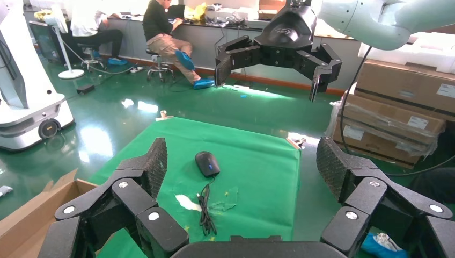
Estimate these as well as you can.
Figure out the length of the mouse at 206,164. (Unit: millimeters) 87 mm
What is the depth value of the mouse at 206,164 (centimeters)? 68.9 cm
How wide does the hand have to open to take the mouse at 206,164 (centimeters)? 5.6 cm
